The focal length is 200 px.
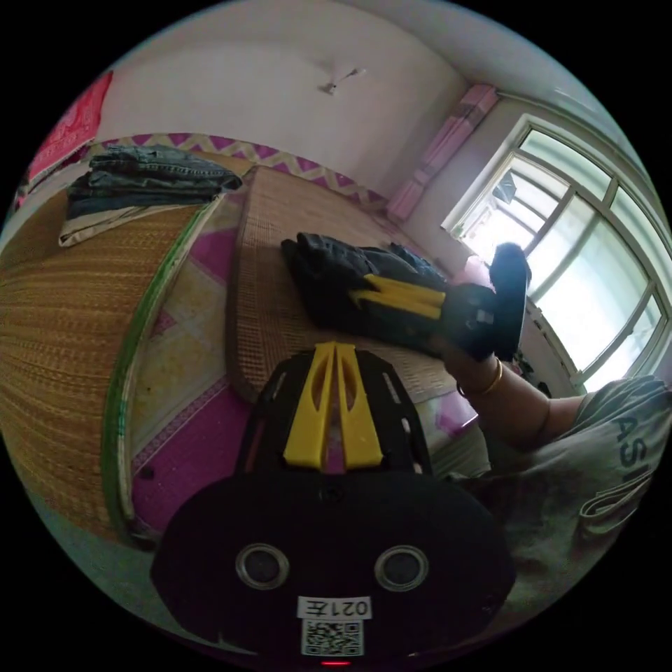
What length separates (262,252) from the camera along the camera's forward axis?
1.107ft

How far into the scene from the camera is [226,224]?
0.363m

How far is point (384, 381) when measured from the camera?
0.305ft

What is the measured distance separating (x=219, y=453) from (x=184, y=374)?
8.4 cm

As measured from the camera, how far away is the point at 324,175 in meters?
1.500

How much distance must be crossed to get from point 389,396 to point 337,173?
218.3 cm

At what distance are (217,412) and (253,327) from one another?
10.8 cm

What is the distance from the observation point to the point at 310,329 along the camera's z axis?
0.271 meters

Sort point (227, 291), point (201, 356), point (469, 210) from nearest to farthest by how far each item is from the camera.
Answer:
1. point (201, 356)
2. point (227, 291)
3. point (469, 210)

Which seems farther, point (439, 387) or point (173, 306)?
point (439, 387)

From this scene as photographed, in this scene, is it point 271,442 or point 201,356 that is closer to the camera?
point 271,442

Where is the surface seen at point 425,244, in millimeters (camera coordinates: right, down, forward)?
(803, -896, 1623)

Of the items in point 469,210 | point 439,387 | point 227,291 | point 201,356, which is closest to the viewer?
point 201,356

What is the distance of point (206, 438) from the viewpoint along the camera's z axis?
13.6cm

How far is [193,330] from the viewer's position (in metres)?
0.193

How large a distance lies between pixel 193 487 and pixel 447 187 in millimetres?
2291

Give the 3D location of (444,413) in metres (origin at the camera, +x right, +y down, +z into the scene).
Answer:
(0.188, 0.131, 0.312)

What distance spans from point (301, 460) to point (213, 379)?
0.532 feet

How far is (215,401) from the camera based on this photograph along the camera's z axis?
16.2 cm

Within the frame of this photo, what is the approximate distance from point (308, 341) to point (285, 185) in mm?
1136

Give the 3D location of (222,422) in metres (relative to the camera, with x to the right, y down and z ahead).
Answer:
(-0.108, 0.075, 0.153)

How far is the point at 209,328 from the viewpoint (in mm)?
206

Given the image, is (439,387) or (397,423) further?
(439,387)
